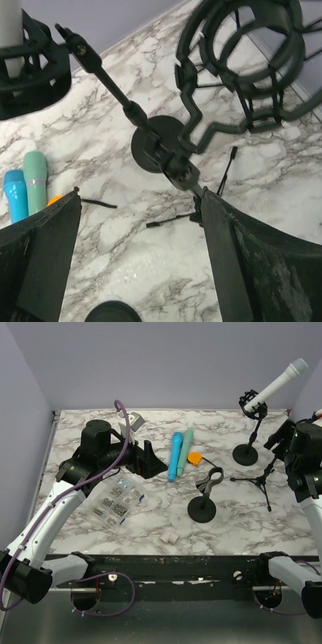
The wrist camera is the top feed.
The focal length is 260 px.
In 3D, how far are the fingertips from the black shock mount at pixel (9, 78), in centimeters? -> 13.0cm
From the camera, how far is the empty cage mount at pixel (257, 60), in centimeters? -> 47.9cm
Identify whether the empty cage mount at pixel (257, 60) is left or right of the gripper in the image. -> right
